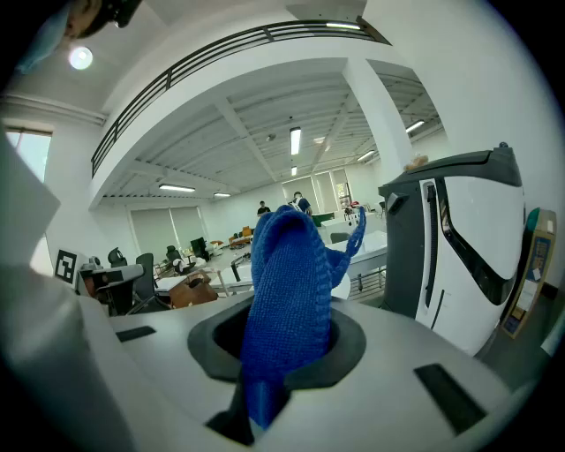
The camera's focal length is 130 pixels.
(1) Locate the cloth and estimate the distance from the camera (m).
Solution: (290, 300), 0.05 metres
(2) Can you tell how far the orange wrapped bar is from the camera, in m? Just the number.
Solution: Not in view.
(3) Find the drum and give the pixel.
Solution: Not in the image.
